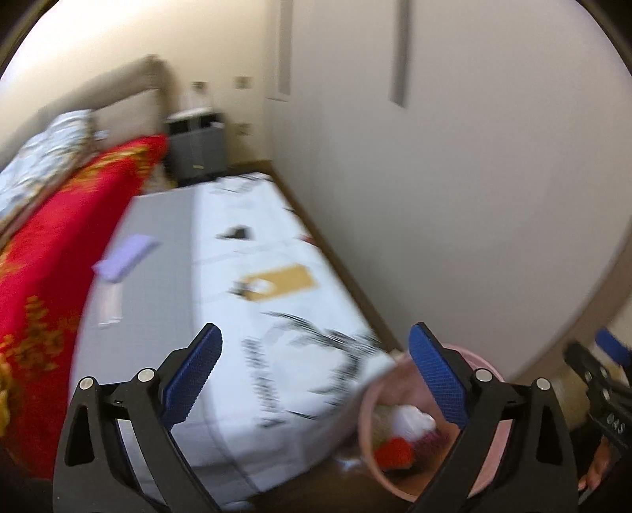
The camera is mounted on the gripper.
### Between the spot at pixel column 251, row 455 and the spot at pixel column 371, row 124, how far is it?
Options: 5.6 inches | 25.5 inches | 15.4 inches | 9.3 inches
25.5 inches

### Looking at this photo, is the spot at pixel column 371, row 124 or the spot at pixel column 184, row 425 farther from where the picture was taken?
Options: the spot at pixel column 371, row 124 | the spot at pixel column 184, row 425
the spot at pixel column 371, row 124

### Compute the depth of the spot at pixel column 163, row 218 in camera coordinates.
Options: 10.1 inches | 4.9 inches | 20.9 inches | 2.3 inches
20.9 inches

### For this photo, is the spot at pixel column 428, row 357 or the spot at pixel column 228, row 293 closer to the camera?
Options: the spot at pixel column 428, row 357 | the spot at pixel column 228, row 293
the spot at pixel column 428, row 357

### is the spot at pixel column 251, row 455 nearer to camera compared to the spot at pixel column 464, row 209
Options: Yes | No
Yes

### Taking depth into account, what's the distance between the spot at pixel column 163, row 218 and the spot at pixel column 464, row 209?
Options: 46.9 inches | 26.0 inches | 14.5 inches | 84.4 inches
26.0 inches

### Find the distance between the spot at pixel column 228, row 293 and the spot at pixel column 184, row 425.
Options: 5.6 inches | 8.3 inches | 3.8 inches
8.3 inches

